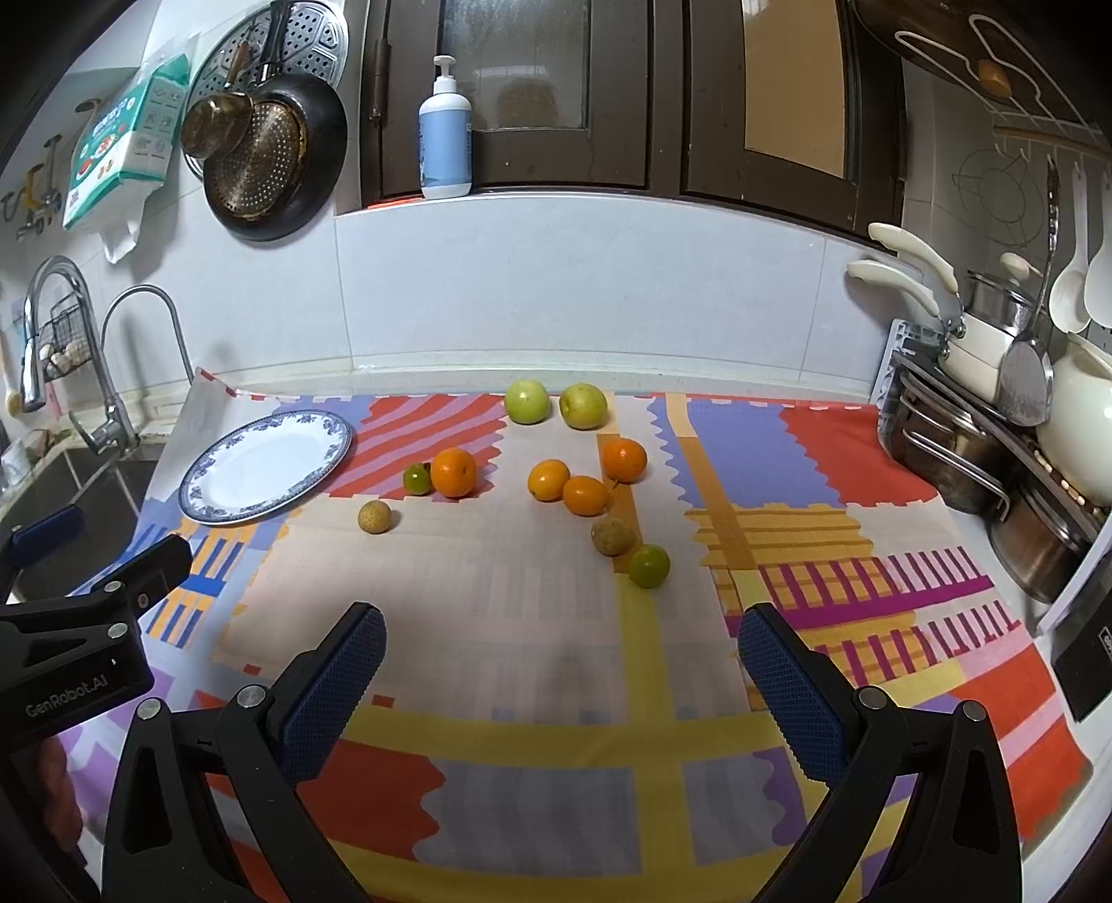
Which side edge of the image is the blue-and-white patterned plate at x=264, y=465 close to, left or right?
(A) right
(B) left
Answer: B
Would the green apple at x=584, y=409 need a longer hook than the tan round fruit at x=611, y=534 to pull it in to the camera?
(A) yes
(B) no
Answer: A
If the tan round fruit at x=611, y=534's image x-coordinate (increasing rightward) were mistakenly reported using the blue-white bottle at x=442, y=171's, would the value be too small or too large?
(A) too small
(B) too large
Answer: A
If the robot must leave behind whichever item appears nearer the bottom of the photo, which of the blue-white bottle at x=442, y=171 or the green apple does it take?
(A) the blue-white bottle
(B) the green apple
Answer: A
